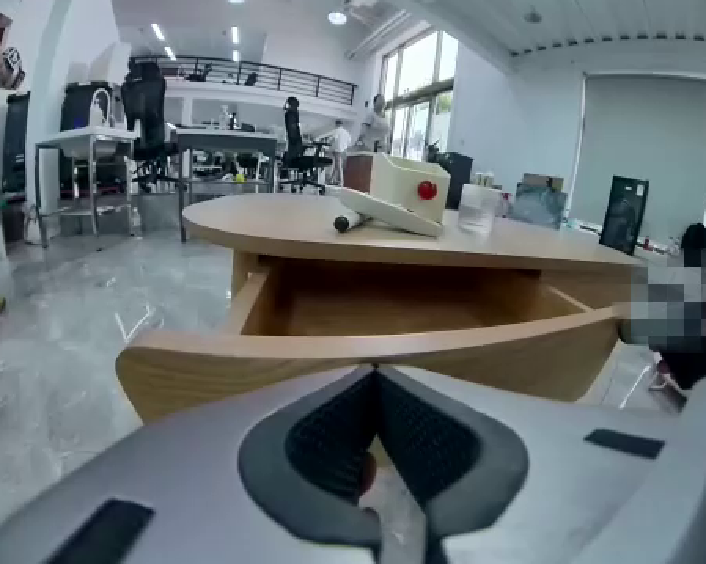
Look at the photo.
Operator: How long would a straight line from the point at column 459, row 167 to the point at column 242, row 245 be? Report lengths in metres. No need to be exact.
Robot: 3.8 meters
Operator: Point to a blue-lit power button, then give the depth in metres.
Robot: Not in this picture
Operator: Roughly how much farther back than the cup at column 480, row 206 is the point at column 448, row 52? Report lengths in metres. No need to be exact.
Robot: 3.2 meters
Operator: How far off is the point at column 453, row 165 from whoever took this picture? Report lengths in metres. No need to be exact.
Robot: 3.1 meters
